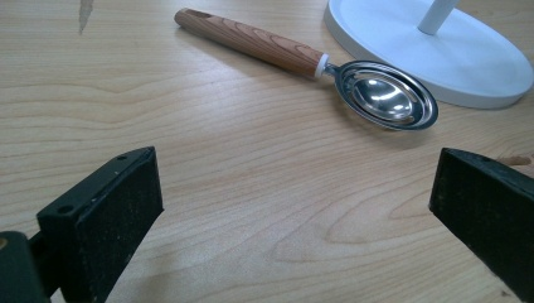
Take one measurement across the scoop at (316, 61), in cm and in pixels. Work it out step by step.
Physical size ≈ 15.6 cm
Opposite edges: (236, 21), (435, 120)
Size in pixels = √((435 - 236)² + (120 - 21)²) = 222 px
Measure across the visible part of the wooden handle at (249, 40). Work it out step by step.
Physical size ≈ 1.9 cm
Opposite edges: (245, 52), (254, 28)
Size in pixels = √((254 - 245)² + (52 - 28)²) = 26 px
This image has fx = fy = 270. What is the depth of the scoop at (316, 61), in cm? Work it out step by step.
Distance from the camera = focal length × physical size / size in pixels = 270 × 15.6 / 222 = 19.0 cm
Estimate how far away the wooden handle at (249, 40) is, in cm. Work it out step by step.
Distance from the camera = focal length × physical size / size in pixels = 270 × 1.9 / 26 = 19.7 cm
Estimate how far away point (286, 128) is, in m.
0.168
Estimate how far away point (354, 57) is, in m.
0.237
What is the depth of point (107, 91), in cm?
16.1
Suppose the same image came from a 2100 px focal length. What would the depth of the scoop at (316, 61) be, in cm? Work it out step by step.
Distance from the camera = focal length × physical size / size in pixels = 2100 × 15.6 / 222 = 147.6 cm
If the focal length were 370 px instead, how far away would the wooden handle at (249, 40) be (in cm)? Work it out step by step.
Distance from the camera = focal length × physical size / size in pixels = 370 × 1.9 / 26 = 27.0 cm
